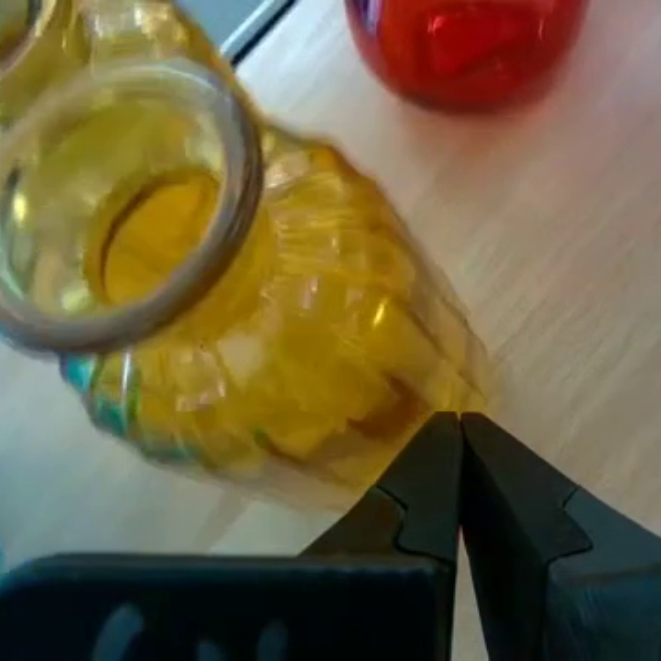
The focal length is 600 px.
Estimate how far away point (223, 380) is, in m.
0.086
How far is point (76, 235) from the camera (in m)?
0.087
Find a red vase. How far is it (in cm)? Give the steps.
Pixel: (465, 54)
Edge pixels: (362, 55), (564, 55)
Apparent span = 564 - 362 = 202 px
Actual span: about 5.7 cm
Depth = focal length * actual span / apparent span = 600 * 5.7 / 202 = 16.9 cm
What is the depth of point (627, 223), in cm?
16.5
